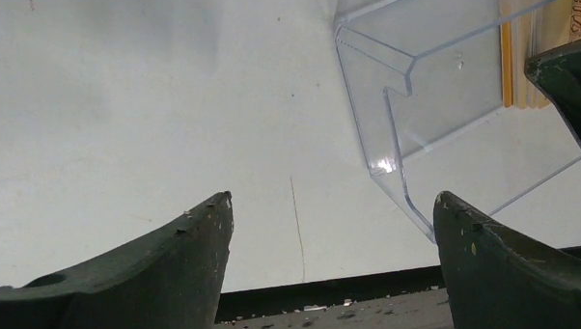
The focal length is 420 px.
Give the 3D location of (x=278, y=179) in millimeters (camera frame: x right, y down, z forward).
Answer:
(-5, 8, 212)

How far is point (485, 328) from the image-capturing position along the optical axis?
0.096m

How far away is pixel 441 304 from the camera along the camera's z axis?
0.318 metres

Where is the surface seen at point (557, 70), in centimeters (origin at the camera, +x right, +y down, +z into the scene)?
(13.3, -4.7, 19.1)

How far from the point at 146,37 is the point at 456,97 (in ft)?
0.533

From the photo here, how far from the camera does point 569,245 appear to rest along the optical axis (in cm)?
35.7

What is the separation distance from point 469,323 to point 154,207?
0.142 meters

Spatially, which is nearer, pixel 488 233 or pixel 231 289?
pixel 488 233

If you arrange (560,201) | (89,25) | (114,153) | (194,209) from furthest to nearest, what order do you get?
1. (560,201)
2. (114,153)
3. (89,25)
4. (194,209)

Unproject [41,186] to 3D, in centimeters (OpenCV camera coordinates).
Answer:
(-9.7, 0.9, 17.4)

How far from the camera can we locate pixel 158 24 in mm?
159

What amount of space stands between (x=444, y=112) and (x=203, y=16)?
0.463 ft

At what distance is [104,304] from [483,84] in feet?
0.731

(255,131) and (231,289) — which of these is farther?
(231,289)

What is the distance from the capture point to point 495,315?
0.089 m

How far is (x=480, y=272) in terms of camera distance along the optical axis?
0.098 m

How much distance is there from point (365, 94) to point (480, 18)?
0.246ft

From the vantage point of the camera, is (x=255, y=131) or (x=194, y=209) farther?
(x=255, y=131)

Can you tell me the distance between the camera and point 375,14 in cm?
18.6

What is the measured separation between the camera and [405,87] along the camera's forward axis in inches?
8.18

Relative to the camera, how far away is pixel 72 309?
0.210 feet

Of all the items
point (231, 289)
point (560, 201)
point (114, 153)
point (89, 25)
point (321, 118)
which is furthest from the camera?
point (560, 201)

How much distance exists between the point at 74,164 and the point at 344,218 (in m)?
0.137
